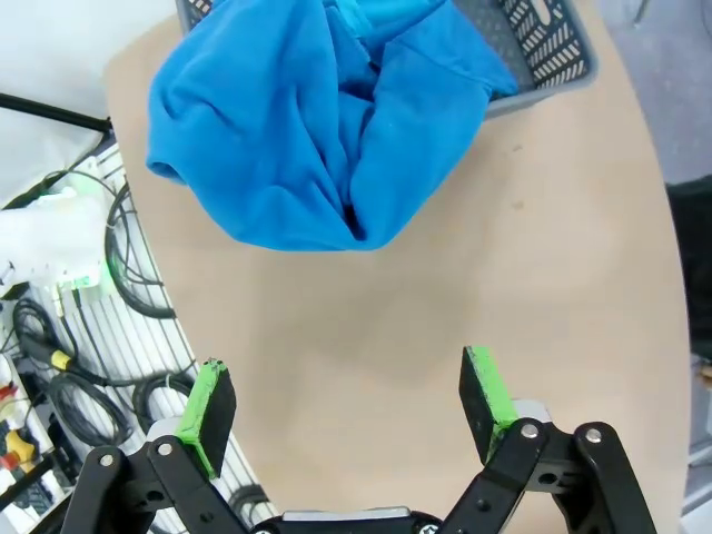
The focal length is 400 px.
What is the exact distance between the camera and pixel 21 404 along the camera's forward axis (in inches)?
24.85

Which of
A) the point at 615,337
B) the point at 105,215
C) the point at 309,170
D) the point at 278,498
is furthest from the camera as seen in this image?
the point at 105,215

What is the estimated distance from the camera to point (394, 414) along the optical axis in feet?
1.459

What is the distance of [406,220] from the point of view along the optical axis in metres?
0.248

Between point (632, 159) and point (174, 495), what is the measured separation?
0.480 metres

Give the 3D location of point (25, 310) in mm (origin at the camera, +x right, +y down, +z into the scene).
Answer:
(-713, 72, 659)

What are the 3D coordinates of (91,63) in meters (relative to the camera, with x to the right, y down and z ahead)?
(-0.665, -0.535, 0.758)

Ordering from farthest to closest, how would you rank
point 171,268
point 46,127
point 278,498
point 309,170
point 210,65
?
point 46,127 → point 278,498 → point 171,268 → point 309,170 → point 210,65

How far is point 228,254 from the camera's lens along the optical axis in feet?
1.431

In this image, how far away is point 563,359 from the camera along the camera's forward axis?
1.342 feet

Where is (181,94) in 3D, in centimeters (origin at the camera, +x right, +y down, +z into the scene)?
(-9.4, -9.9, 18.9)

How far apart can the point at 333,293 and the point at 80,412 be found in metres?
0.661

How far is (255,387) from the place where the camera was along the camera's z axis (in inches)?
18.16

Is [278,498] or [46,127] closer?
[278,498]

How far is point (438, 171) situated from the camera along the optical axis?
24.5 centimetres

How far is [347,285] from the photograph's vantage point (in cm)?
42.5

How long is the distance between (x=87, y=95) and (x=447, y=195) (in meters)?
1.118

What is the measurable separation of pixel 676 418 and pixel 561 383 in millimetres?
212

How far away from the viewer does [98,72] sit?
0.811 m

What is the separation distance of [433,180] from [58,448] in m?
0.949

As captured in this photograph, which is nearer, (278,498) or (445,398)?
(445,398)

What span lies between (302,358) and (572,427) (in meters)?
0.336
